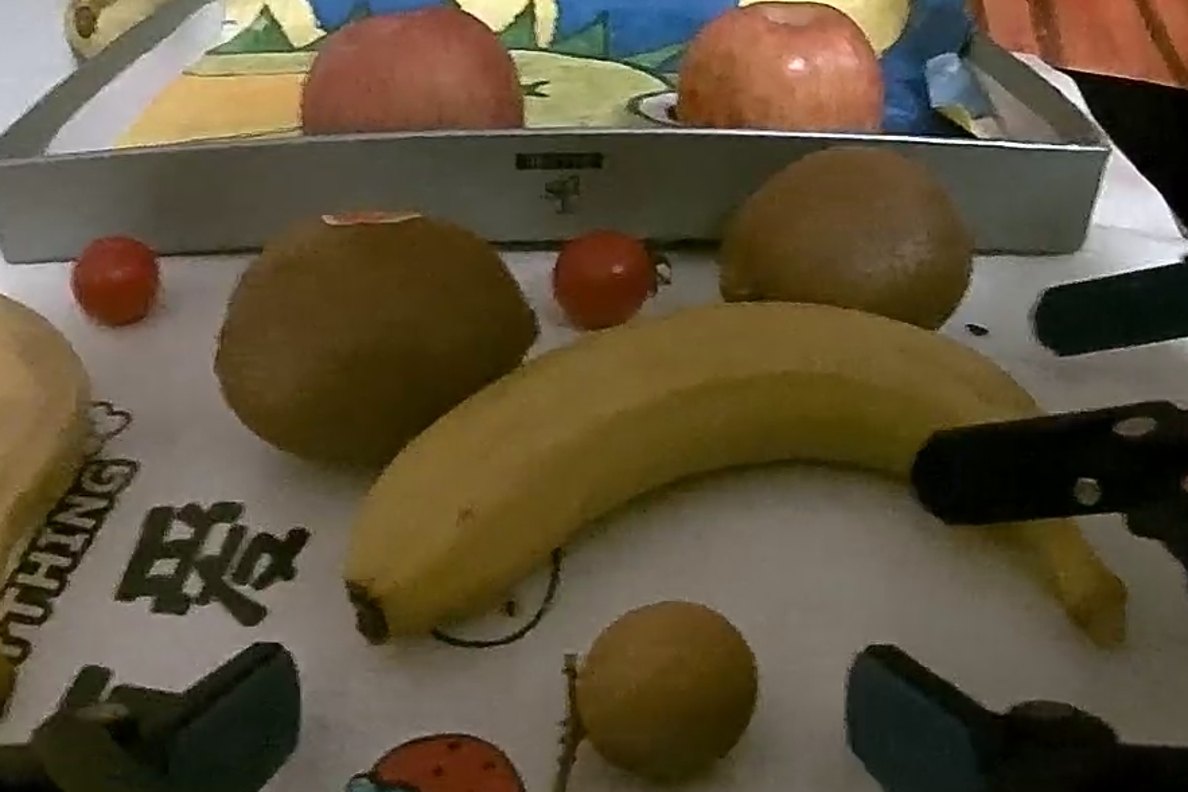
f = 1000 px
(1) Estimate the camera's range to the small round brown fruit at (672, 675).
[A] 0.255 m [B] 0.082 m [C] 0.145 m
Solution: C
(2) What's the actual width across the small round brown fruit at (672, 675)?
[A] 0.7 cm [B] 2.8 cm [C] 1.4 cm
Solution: B
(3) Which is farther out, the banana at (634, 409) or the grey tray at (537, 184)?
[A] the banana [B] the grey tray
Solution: B
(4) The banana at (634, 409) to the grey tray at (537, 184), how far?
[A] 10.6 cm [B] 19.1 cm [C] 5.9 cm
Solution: A
